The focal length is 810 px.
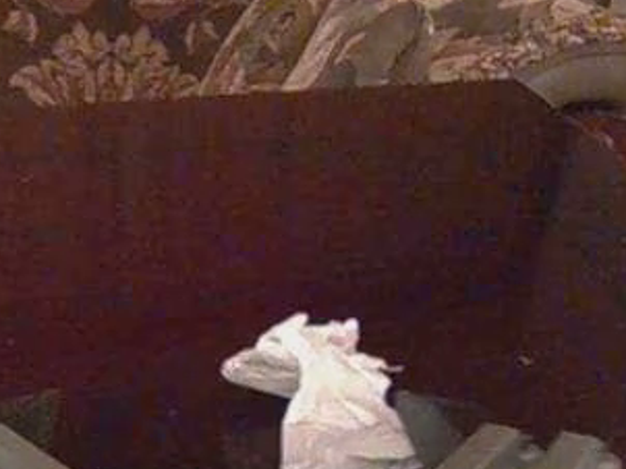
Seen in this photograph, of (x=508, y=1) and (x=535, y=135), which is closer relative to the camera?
(x=535, y=135)

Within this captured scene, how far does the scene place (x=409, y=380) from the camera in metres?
0.28

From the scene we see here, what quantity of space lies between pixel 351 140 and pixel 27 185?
17.2cm

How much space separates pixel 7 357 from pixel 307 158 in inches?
7.75

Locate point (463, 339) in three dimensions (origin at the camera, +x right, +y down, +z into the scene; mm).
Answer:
(53, 38, 305)

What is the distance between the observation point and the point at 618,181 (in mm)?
418

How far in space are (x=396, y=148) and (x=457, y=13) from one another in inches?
25.10

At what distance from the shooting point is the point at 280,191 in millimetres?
389

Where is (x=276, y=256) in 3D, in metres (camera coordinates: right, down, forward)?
(-0.016, 0.009, 0.342)

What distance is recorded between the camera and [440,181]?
1.339 ft

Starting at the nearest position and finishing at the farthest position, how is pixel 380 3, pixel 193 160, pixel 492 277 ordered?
1. pixel 492 277
2. pixel 193 160
3. pixel 380 3

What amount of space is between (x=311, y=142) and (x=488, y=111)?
115 mm

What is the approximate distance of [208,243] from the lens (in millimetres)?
346

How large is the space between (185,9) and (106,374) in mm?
1124

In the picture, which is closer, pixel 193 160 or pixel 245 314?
pixel 245 314

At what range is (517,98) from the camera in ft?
1.66

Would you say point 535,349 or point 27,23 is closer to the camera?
point 535,349

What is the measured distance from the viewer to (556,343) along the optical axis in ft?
1.01

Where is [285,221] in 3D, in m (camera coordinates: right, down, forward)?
(-0.013, -0.006, 0.367)

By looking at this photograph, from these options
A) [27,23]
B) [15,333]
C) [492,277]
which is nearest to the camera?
[15,333]

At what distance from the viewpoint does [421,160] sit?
0.42 metres

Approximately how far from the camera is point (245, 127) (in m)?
0.45

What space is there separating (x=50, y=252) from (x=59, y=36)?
1.04m
